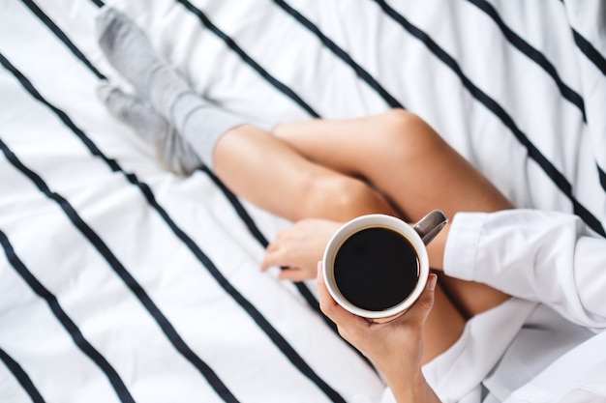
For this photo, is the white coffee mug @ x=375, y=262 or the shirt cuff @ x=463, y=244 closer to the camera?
white coffee mug
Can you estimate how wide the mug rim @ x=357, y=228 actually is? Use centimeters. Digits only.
9.7
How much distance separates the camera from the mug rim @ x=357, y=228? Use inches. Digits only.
30.4
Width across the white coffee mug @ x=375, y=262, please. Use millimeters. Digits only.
96
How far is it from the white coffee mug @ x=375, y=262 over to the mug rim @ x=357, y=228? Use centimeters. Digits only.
3.6
